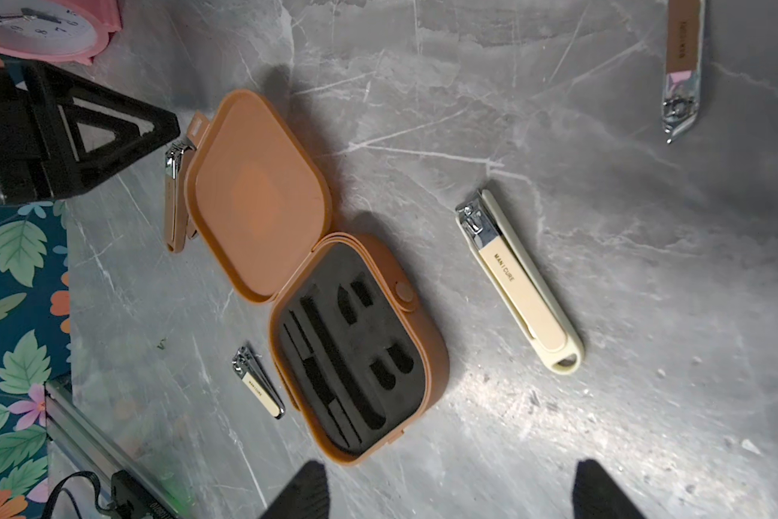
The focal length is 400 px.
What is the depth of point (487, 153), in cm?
19.4
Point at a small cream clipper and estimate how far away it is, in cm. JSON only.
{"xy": [502, 256], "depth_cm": 18.2}
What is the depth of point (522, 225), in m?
0.19
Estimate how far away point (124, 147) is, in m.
0.27
